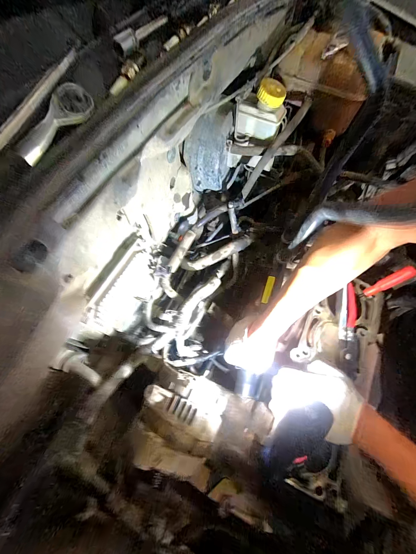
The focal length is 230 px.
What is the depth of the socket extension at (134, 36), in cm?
23.1
